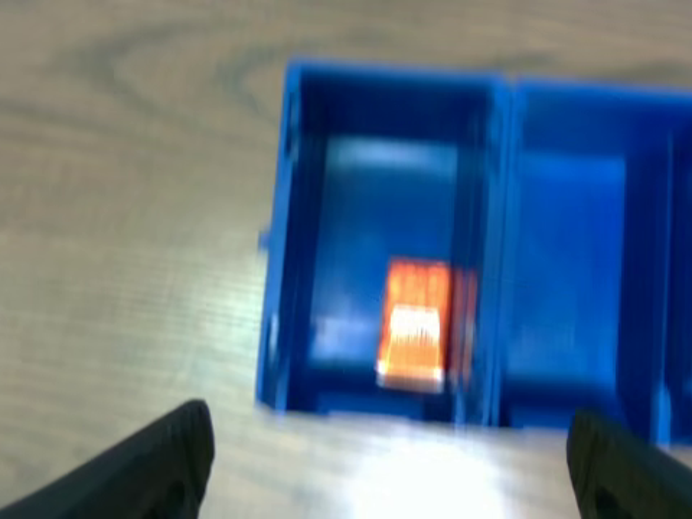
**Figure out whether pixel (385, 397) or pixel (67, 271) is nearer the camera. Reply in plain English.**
That would be pixel (385, 397).

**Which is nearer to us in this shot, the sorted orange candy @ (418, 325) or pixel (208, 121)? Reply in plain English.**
The sorted orange candy @ (418, 325) is closest.

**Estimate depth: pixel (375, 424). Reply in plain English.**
It's about 280 millimetres away.

